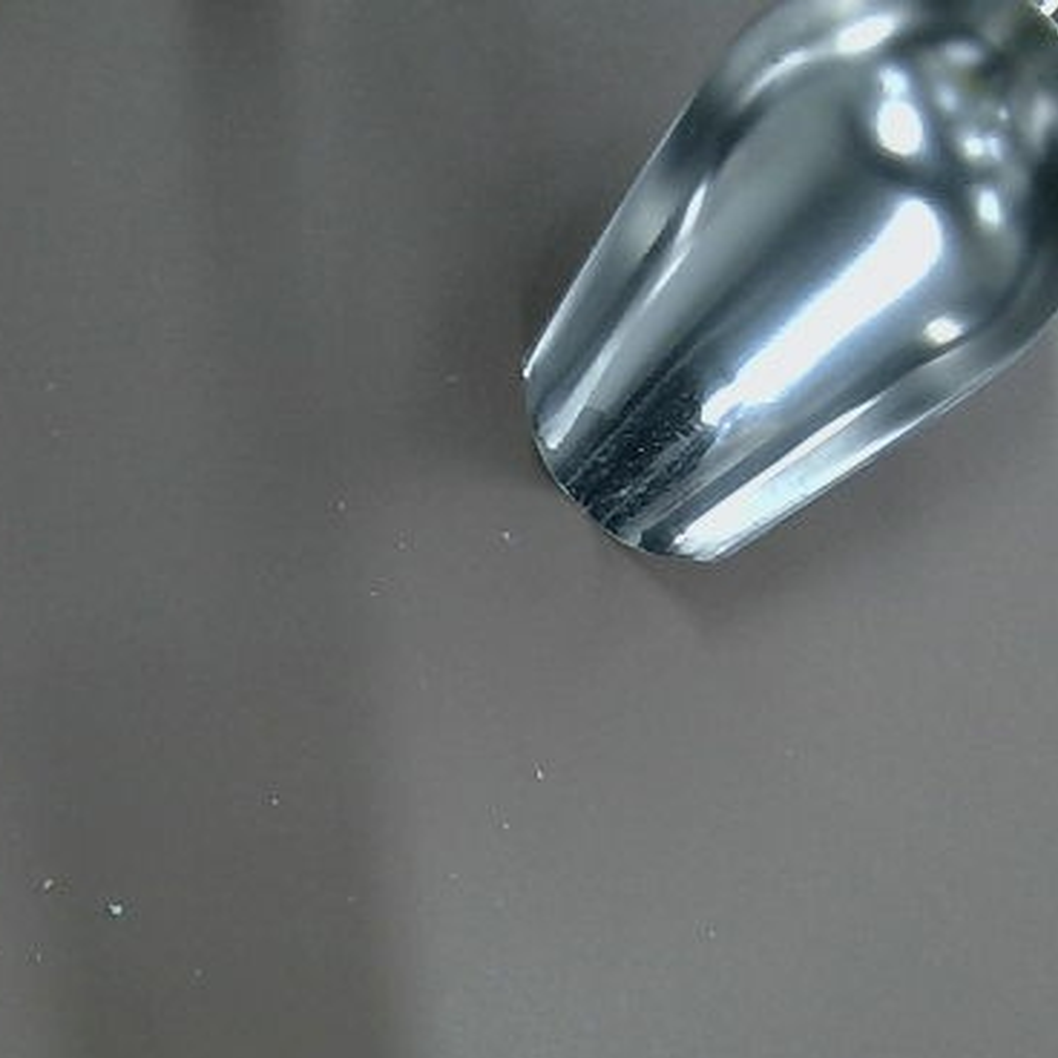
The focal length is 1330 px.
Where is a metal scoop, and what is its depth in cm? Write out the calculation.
Pixel: (869, 208)
Edges: (674, 127), (999, 370)
Size in pixels = √((999 - 674)² + (370 - 127)²) = 406 px
True size ≈ 9.5 cm
Depth = focal length · true size / size in pixels = 1330 · 9.5 / 406 = 31.1 cm
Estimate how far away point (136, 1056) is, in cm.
35.9
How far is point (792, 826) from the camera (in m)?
0.348
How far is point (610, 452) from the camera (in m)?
0.332
